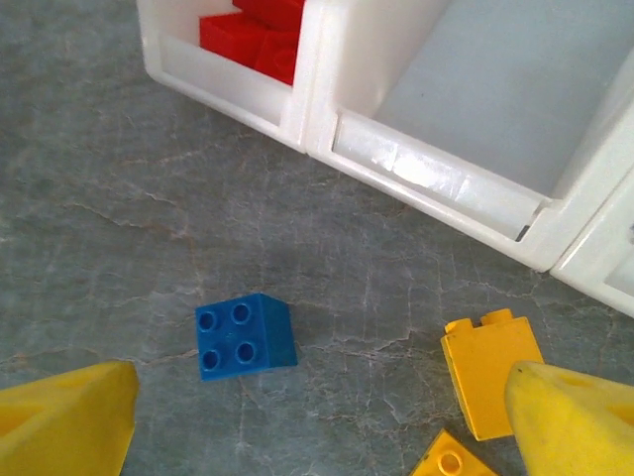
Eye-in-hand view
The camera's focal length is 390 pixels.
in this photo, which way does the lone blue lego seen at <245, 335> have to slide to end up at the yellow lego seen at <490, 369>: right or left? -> right
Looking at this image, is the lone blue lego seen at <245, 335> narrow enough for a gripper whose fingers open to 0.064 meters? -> yes
